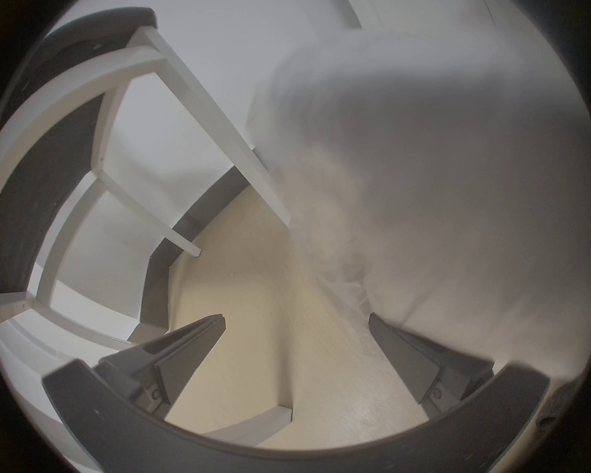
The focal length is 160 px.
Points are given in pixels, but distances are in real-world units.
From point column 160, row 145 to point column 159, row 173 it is 87 mm.
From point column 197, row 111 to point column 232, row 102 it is 381 mm.
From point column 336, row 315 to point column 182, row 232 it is 589 mm.
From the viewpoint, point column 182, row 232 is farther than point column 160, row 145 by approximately 172 mm.
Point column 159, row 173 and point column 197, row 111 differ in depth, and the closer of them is point column 197, row 111.
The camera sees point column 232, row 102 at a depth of 396 mm.
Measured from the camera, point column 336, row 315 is 213 mm away.
